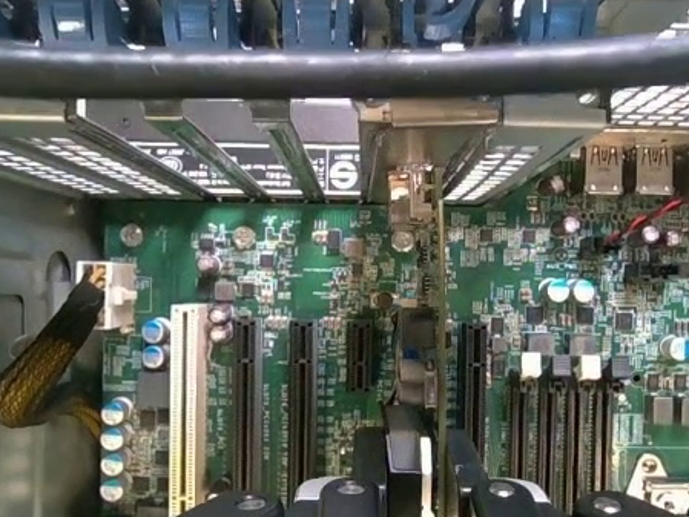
Q: Is the gpu at (x=410, y=373) further back in the scene than the silver slot covers at (x=278, y=132)?
A: yes
Q: What's the z-distance of the point at (x=315, y=353) from the camera in cm?
A: 21.8
Q: Find the real distance, not the image one, between the point at (x=447, y=28) and the point at (x=275, y=8). Give it in cm.
A: 3.0
